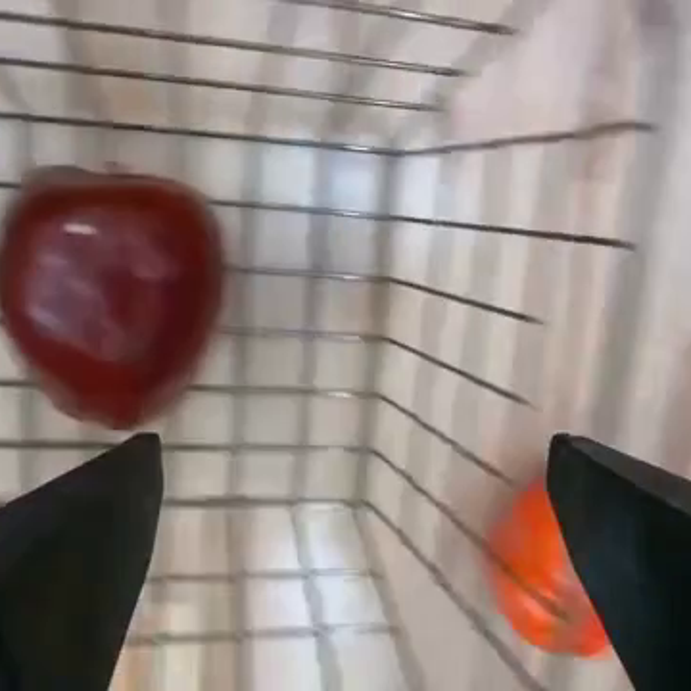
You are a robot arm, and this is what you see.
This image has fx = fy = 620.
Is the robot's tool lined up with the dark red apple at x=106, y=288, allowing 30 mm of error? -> No
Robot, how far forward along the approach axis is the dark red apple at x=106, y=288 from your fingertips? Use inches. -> Approx. 3.0 in
